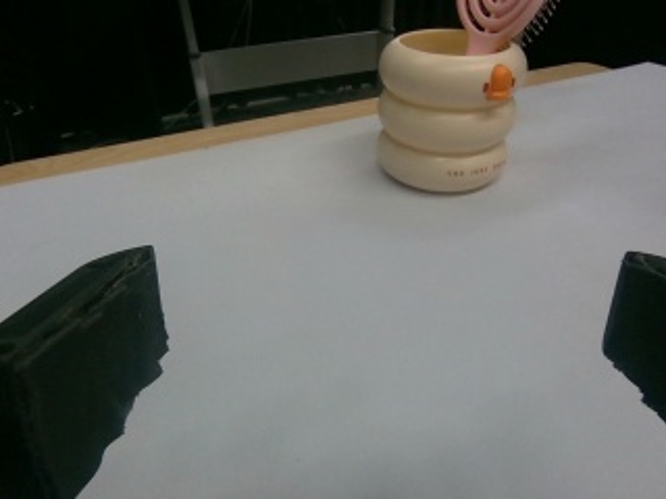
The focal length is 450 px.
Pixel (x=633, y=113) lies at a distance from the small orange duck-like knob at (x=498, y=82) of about 277 millimeters.
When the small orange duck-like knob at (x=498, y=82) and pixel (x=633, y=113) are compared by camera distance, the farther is pixel (x=633, y=113).
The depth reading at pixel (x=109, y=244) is 305 millimeters.
